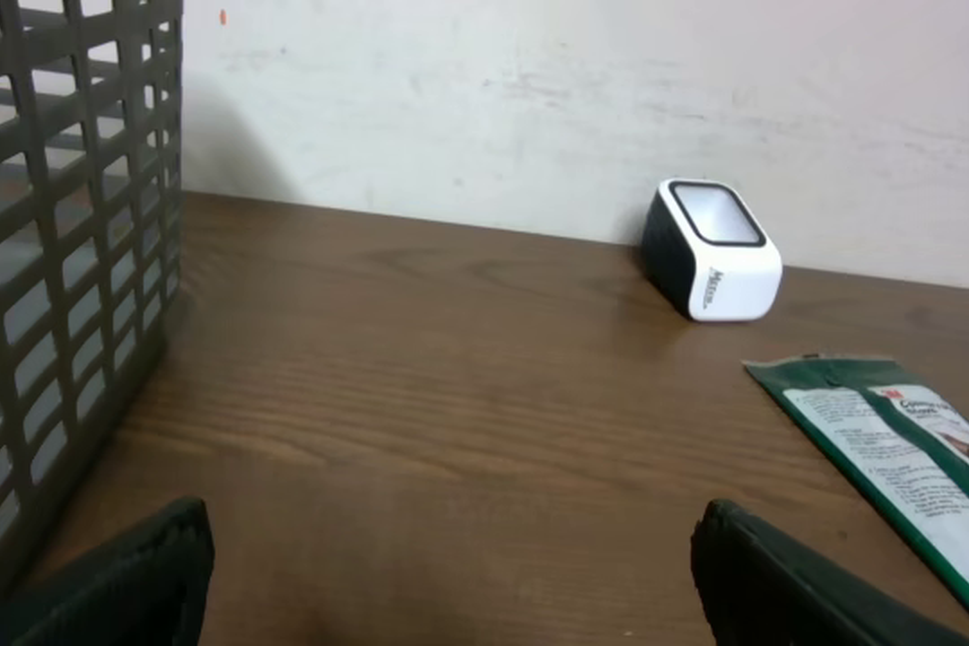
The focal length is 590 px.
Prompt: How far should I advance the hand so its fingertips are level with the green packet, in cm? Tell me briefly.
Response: 21.6 centimeters or so.

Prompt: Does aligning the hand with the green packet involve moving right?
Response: Yes

